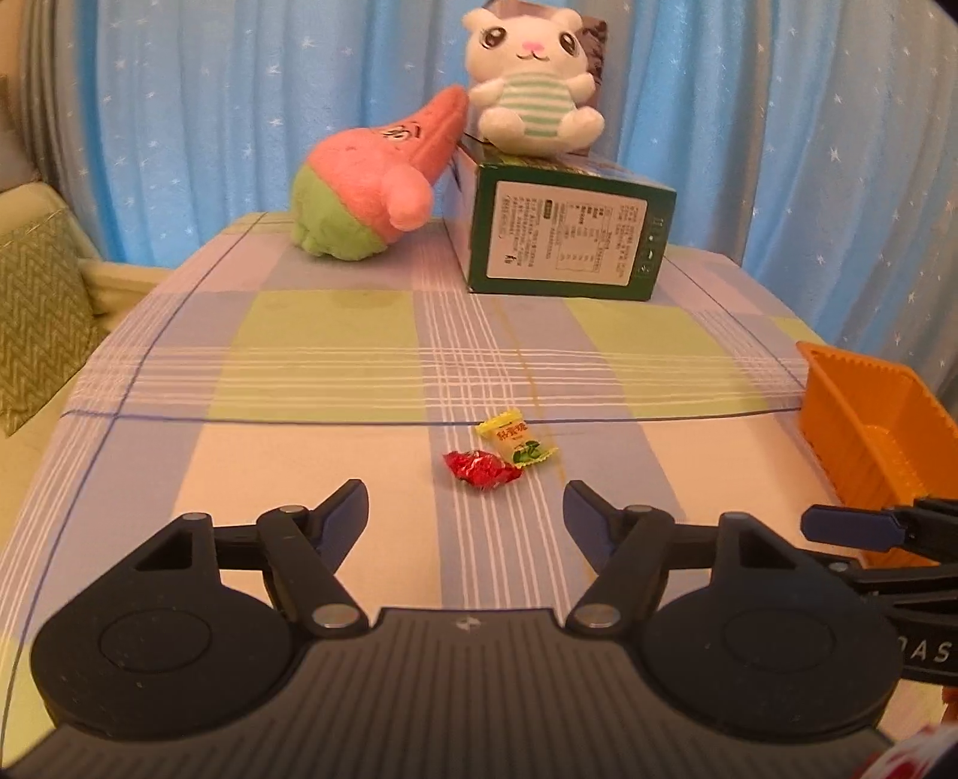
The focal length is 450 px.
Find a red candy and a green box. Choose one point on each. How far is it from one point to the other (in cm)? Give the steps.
Red candy: at (484, 469), depth ≈ 23.6 cm
Green box: at (570, 225), depth ≈ 39.5 cm
Offset in the image plane ≈ 21.1 cm
Depth offset = 39.5 - 23.6 = 15.9 cm
Total distance = √(offset in the image plane² + depth offset²) = √(21.1² + 15.9²) = 26.4 cm
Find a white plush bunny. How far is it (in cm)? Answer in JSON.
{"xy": [527, 66], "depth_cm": 34.1}
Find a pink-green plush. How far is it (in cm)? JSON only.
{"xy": [364, 182], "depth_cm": 40.1}
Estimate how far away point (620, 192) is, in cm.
38.0
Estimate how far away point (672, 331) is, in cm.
41.2
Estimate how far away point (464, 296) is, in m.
0.418
